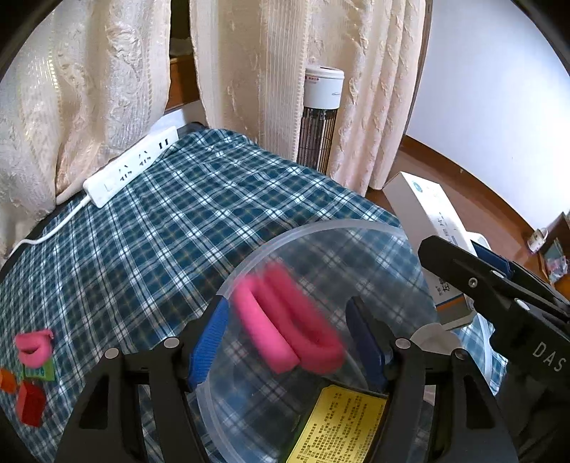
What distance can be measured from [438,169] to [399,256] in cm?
234.2

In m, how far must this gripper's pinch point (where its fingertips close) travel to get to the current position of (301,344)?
0.035

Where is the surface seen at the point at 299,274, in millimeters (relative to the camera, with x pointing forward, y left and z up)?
(185, -11, -28)

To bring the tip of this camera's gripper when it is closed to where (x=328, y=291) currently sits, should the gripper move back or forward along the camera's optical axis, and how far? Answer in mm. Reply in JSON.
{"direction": "forward", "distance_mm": 48}

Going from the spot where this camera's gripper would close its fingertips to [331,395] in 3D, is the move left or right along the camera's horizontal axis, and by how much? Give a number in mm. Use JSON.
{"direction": "right", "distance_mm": 26}

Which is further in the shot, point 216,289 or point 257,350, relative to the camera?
point 216,289

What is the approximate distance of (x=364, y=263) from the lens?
0.196 metres

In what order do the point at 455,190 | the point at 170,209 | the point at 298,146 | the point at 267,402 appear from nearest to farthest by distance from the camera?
the point at 267,402 → the point at 170,209 → the point at 298,146 → the point at 455,190

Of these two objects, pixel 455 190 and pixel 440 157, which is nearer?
pixel 455 190

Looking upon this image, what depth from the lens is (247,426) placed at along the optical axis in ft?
0.355

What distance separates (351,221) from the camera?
0.184 m

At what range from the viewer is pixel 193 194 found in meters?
0.249

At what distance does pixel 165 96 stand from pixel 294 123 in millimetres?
267

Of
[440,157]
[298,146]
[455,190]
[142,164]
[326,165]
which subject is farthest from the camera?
[440,157]

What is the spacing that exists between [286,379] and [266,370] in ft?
0.052

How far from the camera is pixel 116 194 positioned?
257mm

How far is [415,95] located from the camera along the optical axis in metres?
1.523

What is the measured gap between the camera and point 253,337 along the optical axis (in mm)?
137

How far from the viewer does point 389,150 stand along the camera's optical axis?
1132mm

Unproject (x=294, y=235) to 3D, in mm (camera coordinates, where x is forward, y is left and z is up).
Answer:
(172, -7, 5)

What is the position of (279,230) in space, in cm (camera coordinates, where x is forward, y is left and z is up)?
(21.4, 0.6, 1.0)

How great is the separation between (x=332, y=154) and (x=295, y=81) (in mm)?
472

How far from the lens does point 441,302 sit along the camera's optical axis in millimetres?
97

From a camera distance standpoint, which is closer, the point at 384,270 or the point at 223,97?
the point at 384,270

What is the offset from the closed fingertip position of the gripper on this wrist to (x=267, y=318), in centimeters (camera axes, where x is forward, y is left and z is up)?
(1.3, 1.3, -1.8)

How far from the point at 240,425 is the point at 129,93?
14.32 inches

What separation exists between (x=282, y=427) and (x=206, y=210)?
21.9cm
